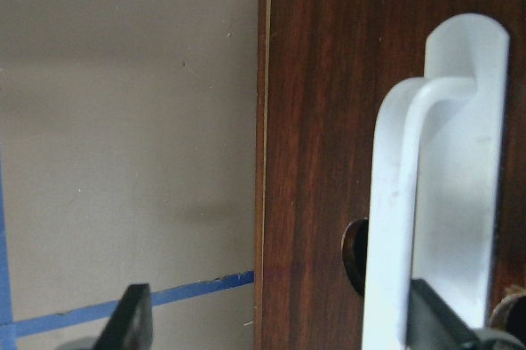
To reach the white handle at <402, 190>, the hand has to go right.
